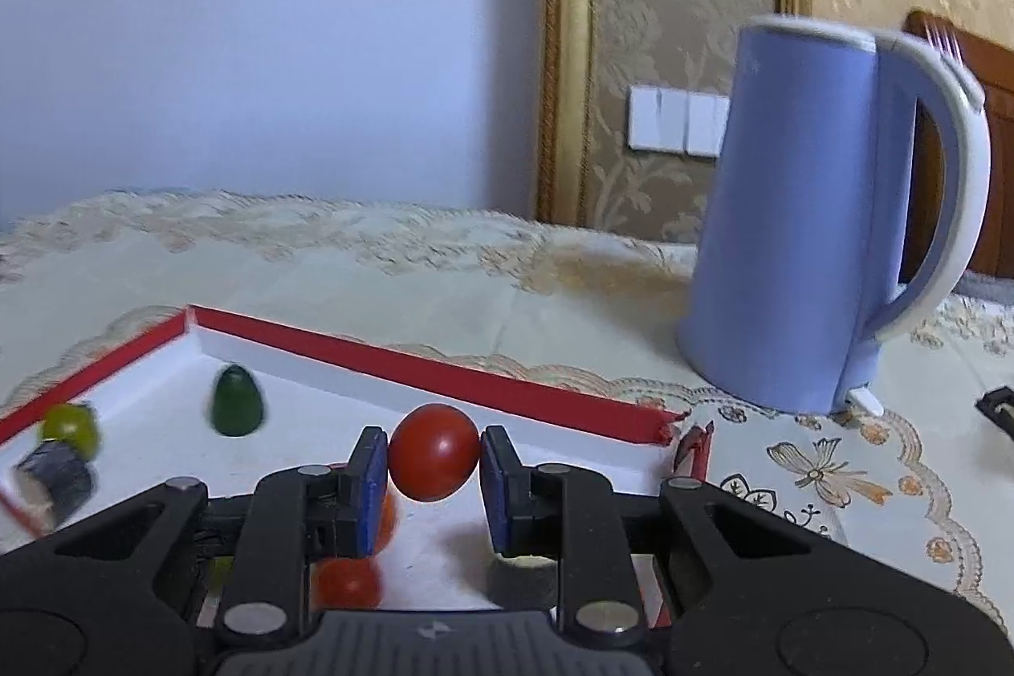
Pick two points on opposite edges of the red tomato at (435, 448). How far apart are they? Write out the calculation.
Real span ~ 2.2 cm
Edge pixels: (397, 486), (467, 417)
Span in pixels = sqrt((467 - 397)**2 + (486 - 417)**2) = 98 px
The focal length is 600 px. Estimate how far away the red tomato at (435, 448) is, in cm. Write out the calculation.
Depth = focal length * real span / span in pixels = 600 * 2.2 / 98 = 13.5 cm
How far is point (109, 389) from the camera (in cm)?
32.1
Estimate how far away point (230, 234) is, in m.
0.61
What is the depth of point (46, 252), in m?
0.58
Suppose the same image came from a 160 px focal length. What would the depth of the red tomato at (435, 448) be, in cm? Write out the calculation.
Depth = focal length * real span / span in pixels = 160 * 2.2 / 98 = 3.6 cm
